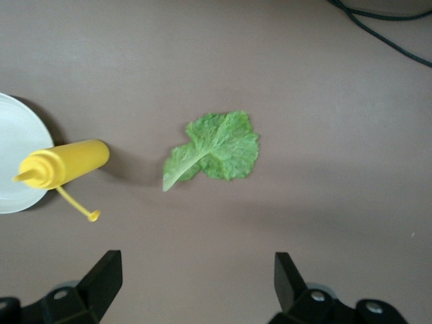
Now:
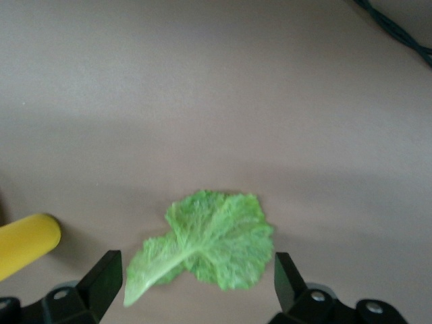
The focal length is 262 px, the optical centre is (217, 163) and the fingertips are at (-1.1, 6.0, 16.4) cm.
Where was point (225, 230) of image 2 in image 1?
[226, 137]
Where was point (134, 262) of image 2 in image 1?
[167, 162]
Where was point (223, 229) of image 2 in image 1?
[226, 136]
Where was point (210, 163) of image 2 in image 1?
[213, 94]
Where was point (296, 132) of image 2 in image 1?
[271, 69]
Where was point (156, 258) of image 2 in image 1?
[182, 159]
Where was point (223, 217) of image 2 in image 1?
[225, 127]
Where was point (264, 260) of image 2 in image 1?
[253, 159]
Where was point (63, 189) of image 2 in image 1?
[109, 120]
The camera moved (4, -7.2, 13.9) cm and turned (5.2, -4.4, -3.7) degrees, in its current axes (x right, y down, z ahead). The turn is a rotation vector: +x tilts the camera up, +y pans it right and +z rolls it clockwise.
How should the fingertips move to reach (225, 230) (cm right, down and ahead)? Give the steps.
Match in image 1: (226, 137)
Lens distortion: small
With the camera's turn undone = (226, 137) rotated by (-5.2, 4.4, 3.7) degrees = (247, 162)
Parallax in y = 162 - 230 = -68 px
Pixels from centre = 162 - 163 = -1 px
Depth = (focal length * move down - pixels from centre * move ahead) / parallax = (262 * (-7.2) - (-1) * 13.9) / (-68) = (-1886.4 - (-13.9)) / (-68) = -1872.5 / (-68) = 27.5 cm
Right of the camera = (x - centre x) * depth / focal length = (225 - 217) * 27.5 / 262 = 0.8 cm
Down from the camera = (y - centre y) * depth / focal length = (230 - 163) * 27.5 / 262 = 7.0 cm
From the fingertips = (right, down, depth) - fingertips = (0.8, 7.0, 27.5) - (-1.1, 6.0, 16.4) = (1.9, 1.0, 11.1) cm
Is that point where the fingertips would close? no
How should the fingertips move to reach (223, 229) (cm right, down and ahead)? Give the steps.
Match in image 1: (226, 136)
Lens distortion: small
With the camera's turn undone = (226, 136) rotated by (-5.2, 4.4, 3.7) degrees = (247, 161)
Parallax in y = 161 - 229 = -68 px
Pixels from centre = 161 - 163 = -2 px
Depth = (focal length * move down - pixels from centre * move ahead) / parallax = (262 * (-7.2) - (-2) * 13.9) / (-68) = (-1886.4 - (-27.8)) / (-68) = -1858.6 / (-68) = 27.3 cm
Right of the camera = (x - centre x) * depth / focal length = (223 - 217) * 27.3 / 262 = 0.6 cm
Down from the camera = (y - centre y) * depth / focal length = (229 - 163) * 27.3 / 262 = 6.9 cm
From the fingertips = (right, down, depth) - fingertips = (0.6, 6.9, 27.3) - (-1.1, 6.0, 16.4) = (1.7, 0.9, 10.9) cm
Is that point where the fingertips would close? no
